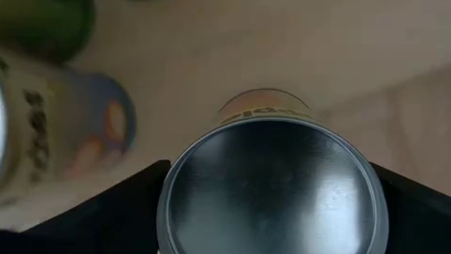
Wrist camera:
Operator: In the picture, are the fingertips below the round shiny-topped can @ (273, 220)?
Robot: nope
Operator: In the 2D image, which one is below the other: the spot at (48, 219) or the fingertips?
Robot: the spot at (48, 219)
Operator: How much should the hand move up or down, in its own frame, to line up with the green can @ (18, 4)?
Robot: up by 2.4 in
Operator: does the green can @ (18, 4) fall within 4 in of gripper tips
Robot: nope
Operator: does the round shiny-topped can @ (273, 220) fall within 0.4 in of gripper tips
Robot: nope
